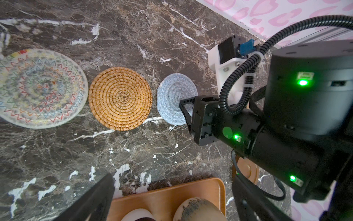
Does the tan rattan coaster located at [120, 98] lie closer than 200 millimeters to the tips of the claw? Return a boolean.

True

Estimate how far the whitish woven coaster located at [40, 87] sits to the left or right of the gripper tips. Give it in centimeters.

Left: 18.2 centimeters

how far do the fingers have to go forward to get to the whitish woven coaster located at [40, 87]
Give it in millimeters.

Around 108 millimeters

